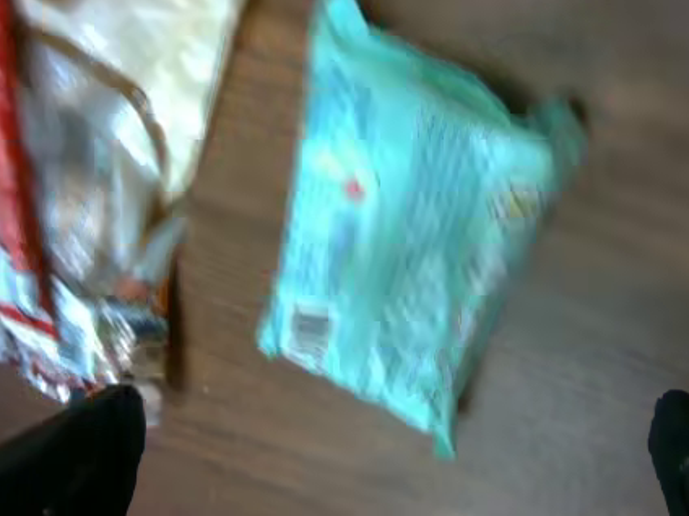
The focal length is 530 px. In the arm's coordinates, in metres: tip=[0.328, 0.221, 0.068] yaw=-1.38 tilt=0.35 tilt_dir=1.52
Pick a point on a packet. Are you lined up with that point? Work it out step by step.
Packet: at (429, 174)
Spot straight below the gripper: (464, 296)
Gap right in the image ≈ -0.009 m
Gap up in the image ≈ 0.031 m
Image right, in the arm's axes = (cos(yaw), sin(yaw)) = (cos(-1.38), sin(-1.38)) = (0.190, -0.982)
Image up, in the arm's axes = (-sin(yaw), cos(yaw)) = (0.982, 0.190)
Move = gap right × image right + gap up × image up = -0.009 × (0.190, -0.982) + 0.031 × (0.982, 0.190) = (0.029, 0.015) m
New position = tip + move = (0.328, 0.221) + (0.029, 0.015) = (0.357, 0.236) m
Distance to move = √(0.029² + 0.015²) = 0.033 m
Lined up (within 0.02 m)? 0.033 ≥ 0.02, so no
